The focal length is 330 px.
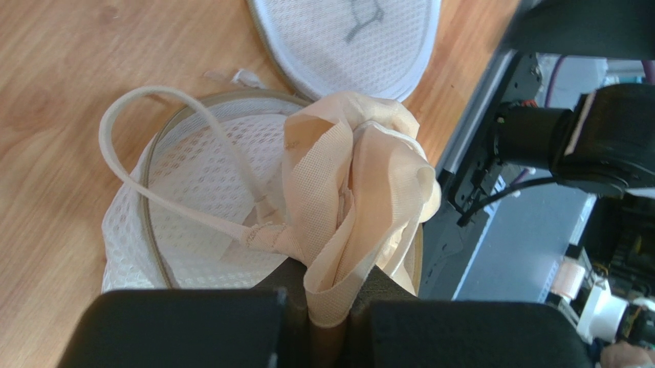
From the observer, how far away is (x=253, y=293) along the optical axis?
1.33 inches

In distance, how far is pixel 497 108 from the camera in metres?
0.346

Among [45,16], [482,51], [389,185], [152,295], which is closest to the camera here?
[152,295]

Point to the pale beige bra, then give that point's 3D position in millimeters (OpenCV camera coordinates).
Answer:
(362, 177), at (9, -3, 100)

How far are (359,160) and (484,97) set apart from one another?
11.53 inches

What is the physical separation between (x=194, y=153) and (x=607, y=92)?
323 millimetres

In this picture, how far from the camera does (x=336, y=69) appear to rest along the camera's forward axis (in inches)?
8.67

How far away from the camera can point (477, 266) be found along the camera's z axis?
42.0cm

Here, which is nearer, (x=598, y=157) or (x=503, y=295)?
(x=598, y=157)

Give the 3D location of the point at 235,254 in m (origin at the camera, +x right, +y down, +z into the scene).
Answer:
(-0.046, 0.032, 0.160)

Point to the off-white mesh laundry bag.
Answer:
(192, 191)

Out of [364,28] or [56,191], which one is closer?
[56,191]

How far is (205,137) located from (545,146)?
0.997 feet

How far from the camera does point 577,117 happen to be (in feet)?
0.963

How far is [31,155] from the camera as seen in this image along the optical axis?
13.4 cm

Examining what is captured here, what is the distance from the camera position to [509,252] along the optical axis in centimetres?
48.1

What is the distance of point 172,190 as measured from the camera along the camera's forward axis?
157 mm

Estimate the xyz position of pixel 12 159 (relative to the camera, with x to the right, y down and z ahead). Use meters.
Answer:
(-0.128, -0.011, 0.131)

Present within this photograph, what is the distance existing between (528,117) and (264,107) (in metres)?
0.273
